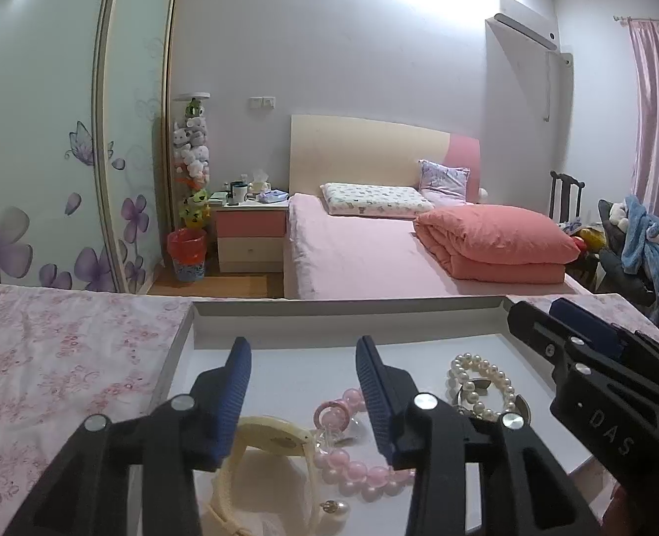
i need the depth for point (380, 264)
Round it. I'd say 4 ft.
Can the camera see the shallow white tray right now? yes
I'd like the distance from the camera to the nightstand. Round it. The camera is 6 ft from the nightstand.
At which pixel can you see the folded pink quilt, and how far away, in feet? (493, 245), 3 ft
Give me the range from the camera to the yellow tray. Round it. I can't tell, because I don't see any yellow tray.
